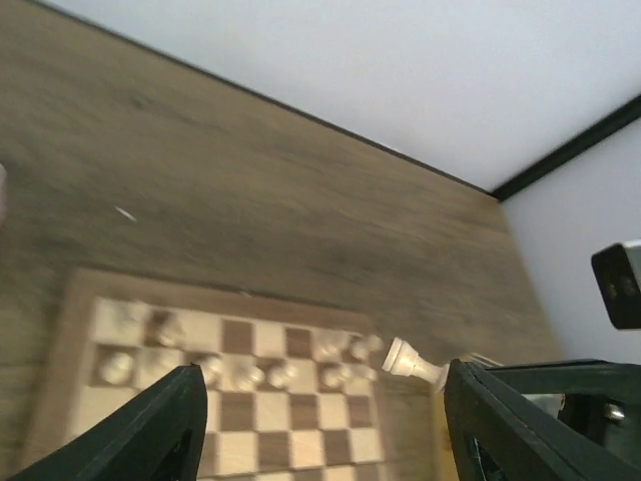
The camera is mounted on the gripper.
1. Quick one: in the hand's frame, is the board at pixel 305,430 up or down from the tool line, and how far?
21.0 cm down
2. What is the lateral distance, with direction, from the gripper tips to the board at pixel 305,430?
1.6 cm left
3. What advance is still needed to bring the fingertips level with the board at pixel 305,430?
16.1 cm
